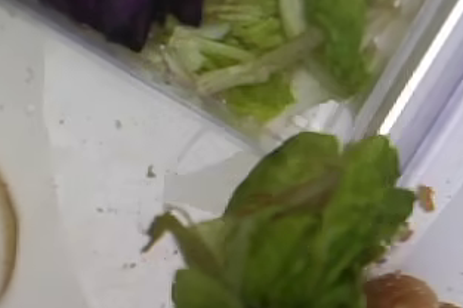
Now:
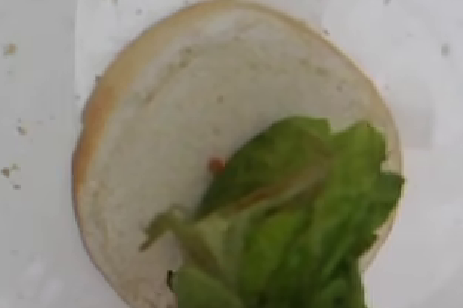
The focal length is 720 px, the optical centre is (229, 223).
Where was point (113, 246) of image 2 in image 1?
out of view
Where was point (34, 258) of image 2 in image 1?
out of view
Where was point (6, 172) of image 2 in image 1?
out of view
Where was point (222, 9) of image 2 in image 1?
out of view
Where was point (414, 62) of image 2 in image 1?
out of view
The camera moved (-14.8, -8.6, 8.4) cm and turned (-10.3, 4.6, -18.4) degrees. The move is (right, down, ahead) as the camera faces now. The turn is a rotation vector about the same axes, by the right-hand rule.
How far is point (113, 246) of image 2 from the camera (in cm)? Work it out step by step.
In image 1: out of view, so can't triangulate
Estimated depth ≈ 20.5 cm
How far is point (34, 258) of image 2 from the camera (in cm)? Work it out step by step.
In image 1: out of view, so can't triangulate
Estimated depth ≈ 22.3 cm
